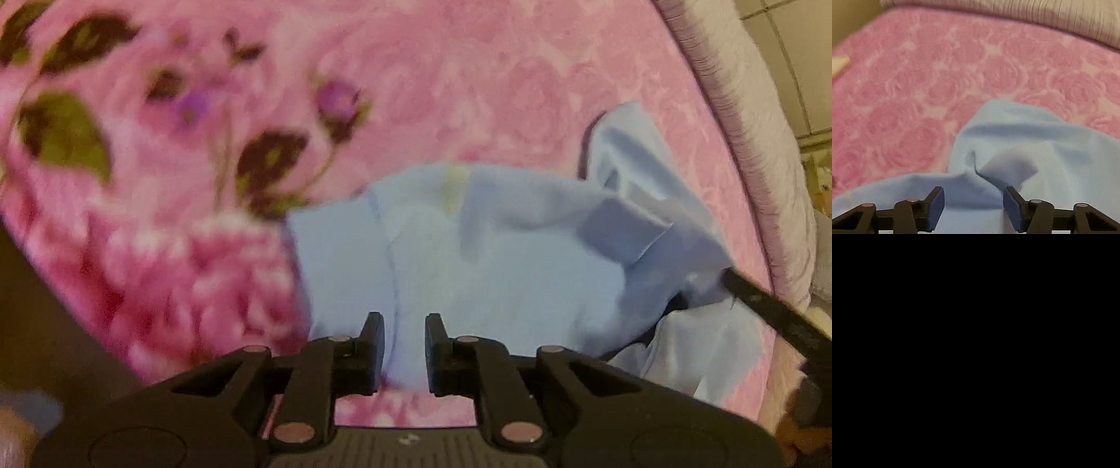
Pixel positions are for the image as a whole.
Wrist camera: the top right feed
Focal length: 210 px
In camera coordinates, the grey ribbed quilt seen at (1056, 2) has a depth of 573 millimeters.
Of point (958, 20) and point (903, 116), the lower depth value goes to point (903, 116).
The depth at point (1105, 203) is 223 millimeters.
As for point (842, 177) and point (845, 137), the farther away is point (845, 137).
Taking depth into account, the grey ribbed quilt seen at (1056, 2) and point (958, 15) are 350 millimeters apart.
